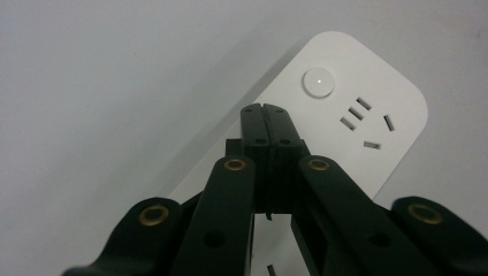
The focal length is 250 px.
* **the round white button grip opening:** 0.6 in
* **distance from the white rectangular plastic power strip located at x=370, y=122 to the round white button located at x=319, y=81:** 1.2 in
